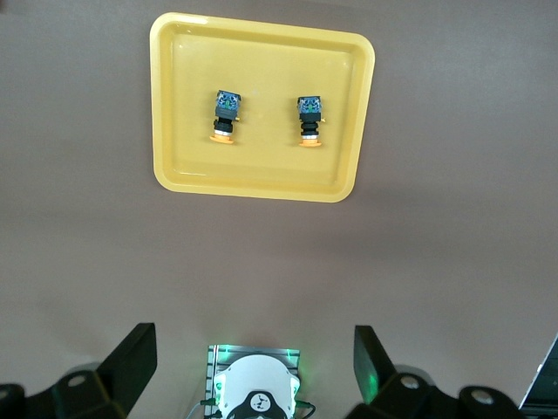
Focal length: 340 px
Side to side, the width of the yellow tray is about 331 mm.
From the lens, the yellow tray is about 584 mm away.
